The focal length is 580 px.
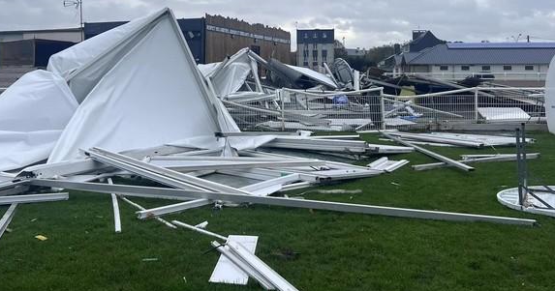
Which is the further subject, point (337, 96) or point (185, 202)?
point (337, 96)

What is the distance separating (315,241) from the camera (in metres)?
5.20

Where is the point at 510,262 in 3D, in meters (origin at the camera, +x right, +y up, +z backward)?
(1.83, -0.92, -4.67)

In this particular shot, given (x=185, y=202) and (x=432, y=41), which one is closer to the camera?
(x=185, y=202)

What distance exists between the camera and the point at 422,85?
22.0m

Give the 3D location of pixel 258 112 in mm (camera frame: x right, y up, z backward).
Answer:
(-555, 934, -16380)

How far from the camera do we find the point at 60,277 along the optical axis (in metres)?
4.25

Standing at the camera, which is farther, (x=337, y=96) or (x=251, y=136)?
(x=337, y=96)

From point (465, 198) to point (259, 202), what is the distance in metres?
2.56

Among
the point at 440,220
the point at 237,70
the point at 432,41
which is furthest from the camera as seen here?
the point at 432,41

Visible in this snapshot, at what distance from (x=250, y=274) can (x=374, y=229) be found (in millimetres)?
1724

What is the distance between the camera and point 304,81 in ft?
83.9

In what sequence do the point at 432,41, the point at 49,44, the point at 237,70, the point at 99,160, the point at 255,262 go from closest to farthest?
the point at 255,262 → the point at 99,160 → the point at 237,70 → the point at 49,44 → the point at 432,41

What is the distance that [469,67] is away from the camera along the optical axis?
5311cm

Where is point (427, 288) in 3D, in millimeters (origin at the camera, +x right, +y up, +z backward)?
(1047, -1003, -4112)

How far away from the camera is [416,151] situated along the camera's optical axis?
11239mm

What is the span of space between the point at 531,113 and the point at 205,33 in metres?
21.0

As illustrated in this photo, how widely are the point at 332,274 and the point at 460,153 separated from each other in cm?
744

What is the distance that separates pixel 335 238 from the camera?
5.30 m

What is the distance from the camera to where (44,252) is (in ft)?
15.9

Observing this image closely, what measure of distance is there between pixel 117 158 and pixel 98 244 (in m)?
2.75

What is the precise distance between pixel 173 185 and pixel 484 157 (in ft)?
19.0

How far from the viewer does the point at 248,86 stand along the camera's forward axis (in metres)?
22.3
